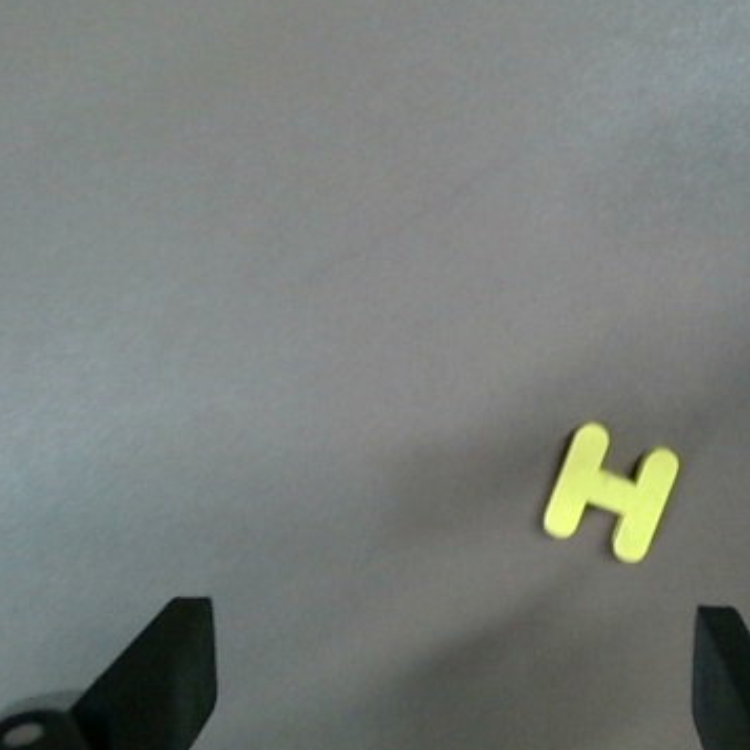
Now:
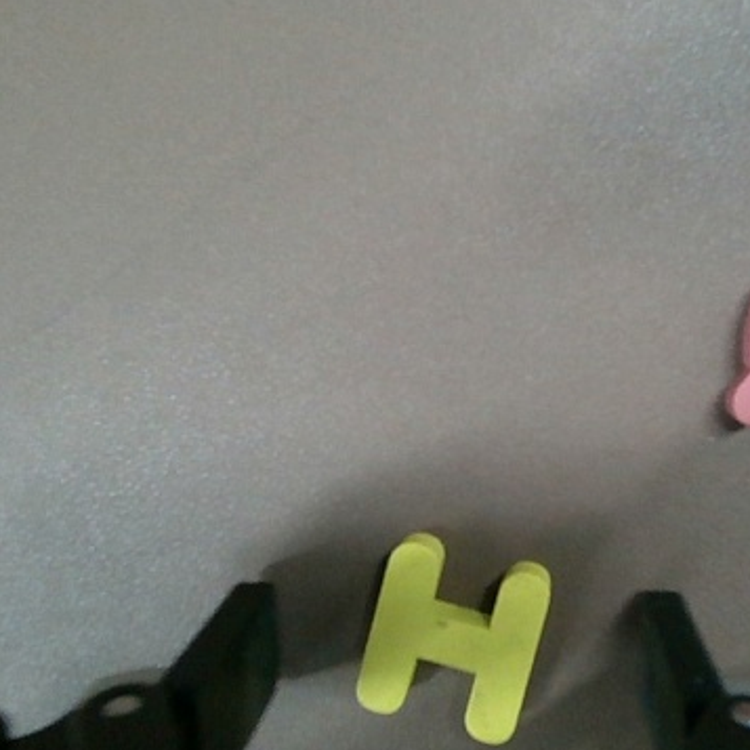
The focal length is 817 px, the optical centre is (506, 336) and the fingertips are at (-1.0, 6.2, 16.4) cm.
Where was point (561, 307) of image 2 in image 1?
[696, 281]
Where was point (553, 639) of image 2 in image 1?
[672, 498]
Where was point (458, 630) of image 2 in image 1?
[615, 486]
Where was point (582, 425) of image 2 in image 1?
[705, 358]
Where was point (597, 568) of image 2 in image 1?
[706, 452]
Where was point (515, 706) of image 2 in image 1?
[648, 537]
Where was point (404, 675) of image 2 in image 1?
[577, 512]
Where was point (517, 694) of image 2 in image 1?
[650, 529]
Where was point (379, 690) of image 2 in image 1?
[559, 520]
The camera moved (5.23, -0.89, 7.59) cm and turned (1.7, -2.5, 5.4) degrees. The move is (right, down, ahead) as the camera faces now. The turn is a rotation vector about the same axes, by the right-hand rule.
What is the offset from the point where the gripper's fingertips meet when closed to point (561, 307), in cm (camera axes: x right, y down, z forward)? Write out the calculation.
Same point in image 1: (696, 281)
Lens distortion: small
Corrected for the turn = (696, 281) rotated by (-1.7, 2.5, -5.4) degrees = (729, 285)
Shift in x = 729 - 561 = 168 px
Pixels from centre = 729 - 506 = 223 px
Depth = (focal length · move right - pixels from centre · move ahead) / shift = (817 · 5.23 - 223 · 7.59) / 168 = (4272.91 - 1692.57) / 168 = 2580.34 / 168 = 15.4 cm
Right of the camera = (x - centre x) · depth / focal length = (561 - 506) · 15.4 / 817 = 1.0 cm
Down from the camera = (y - centre y) · depth / focal length = (307 - 336) · 15.4 / 817 = -0.5 cm
Offset = (right, down, depth) - fingertips = (1.0, -0.5, 15.4) - (-1.0, 6.2, 16.4) = (2.0, -6.7, -1.0) cm
Between the fingers? no
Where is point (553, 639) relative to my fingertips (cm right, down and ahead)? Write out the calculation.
Same point in image 1: (672, 498)
Lens distortion: small
Corrected for the turn = (672, 498) rotated by (-1.7, 2.5, -5.4) degrees = (727, 507)
Shift in x = 727 - 553 = 174 px
Pixels from centre = 727 - 506 = 221 px
Depth = (focal length · move right - pixels from centre · move ahead) / shift = (817 · 5.23 - 221 · 7.59) / 174 = (4272.91 - 1677.39) / 174 = 2595.52 / 174 = 14.9 cm
Right of the camera = (x - centre x) · depth / focal length = (553 - 506) · 14.9 / 817 = 0.9 cm
Down from the camera = (y - centre y) · depth / focal length = (639 - 336) · 14.9 / 817 = 5.5 cm
Offset = (right, down, depth) - fingertips = (0.9, 5.5, 14.9) - (-1.0, 6.2, 16.4) = (1.9, -0.7, -1.5) cm
Between the fingers? yes
